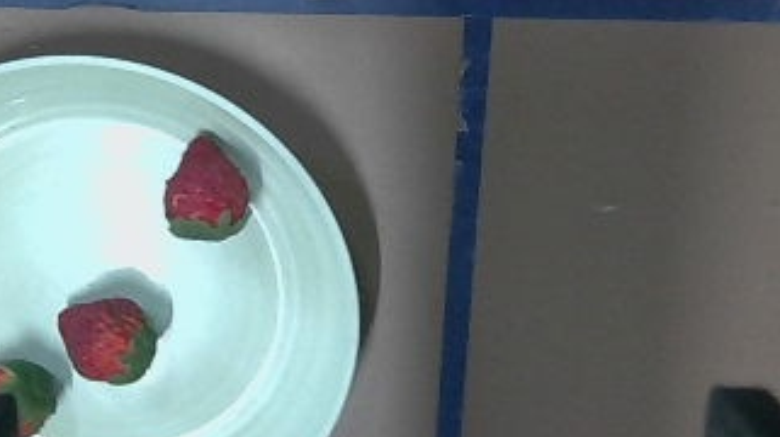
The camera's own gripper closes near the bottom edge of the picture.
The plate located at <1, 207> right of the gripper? No.
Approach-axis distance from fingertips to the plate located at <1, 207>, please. 10.0 inches.
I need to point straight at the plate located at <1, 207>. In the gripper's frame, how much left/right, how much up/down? Left by 4.7 inches, then down by 1.5 inches.
